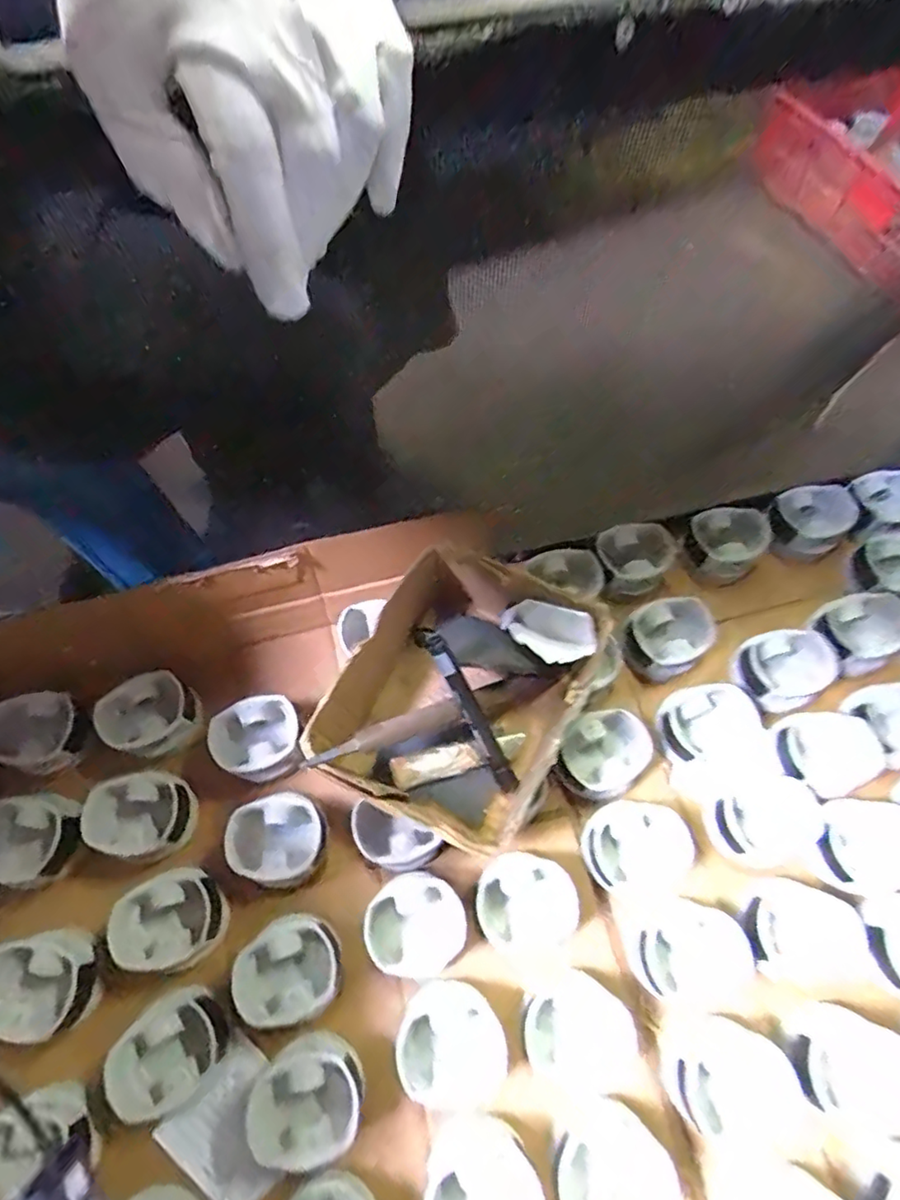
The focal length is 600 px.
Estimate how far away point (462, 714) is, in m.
0.450
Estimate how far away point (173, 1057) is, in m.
0.433
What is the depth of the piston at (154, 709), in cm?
55.0
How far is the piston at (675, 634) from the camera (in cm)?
59.8
